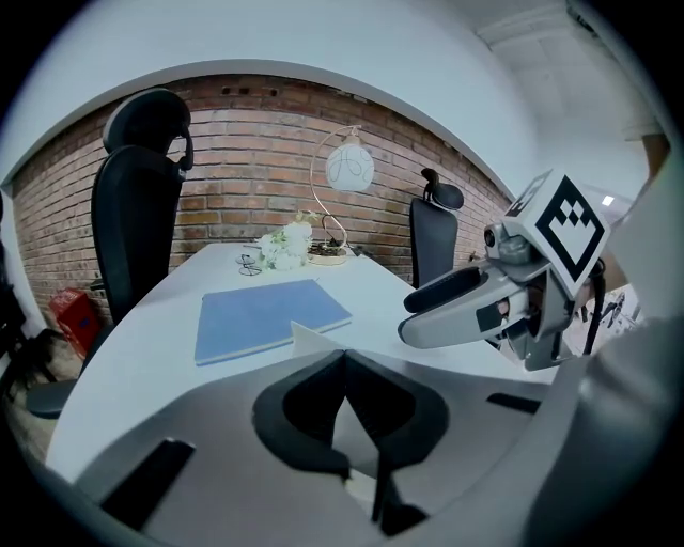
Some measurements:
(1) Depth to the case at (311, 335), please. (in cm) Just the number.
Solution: 14.9
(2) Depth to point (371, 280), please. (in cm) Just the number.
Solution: 41.3
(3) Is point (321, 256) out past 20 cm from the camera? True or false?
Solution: True.
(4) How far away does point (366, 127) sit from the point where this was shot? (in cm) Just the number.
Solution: 58.9
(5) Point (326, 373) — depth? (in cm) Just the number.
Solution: 8.1
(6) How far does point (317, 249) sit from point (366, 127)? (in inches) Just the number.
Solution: 24.9
